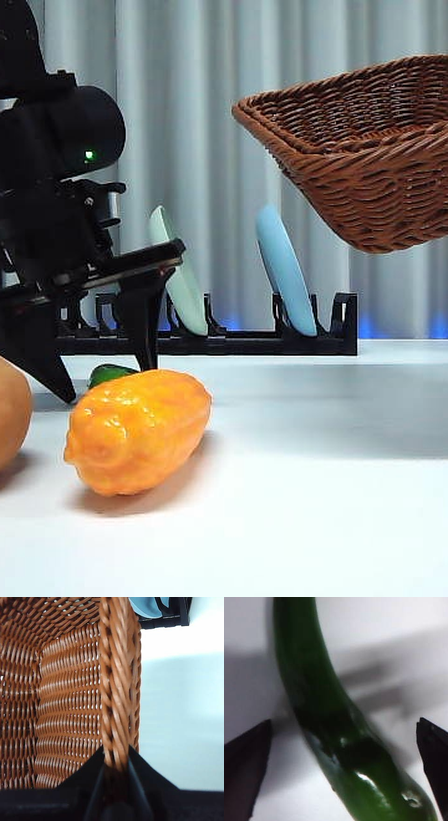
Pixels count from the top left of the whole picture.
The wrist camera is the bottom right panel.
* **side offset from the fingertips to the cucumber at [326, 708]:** left by 0.7 cm
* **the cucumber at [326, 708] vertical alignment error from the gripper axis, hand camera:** up by 1.5 cm
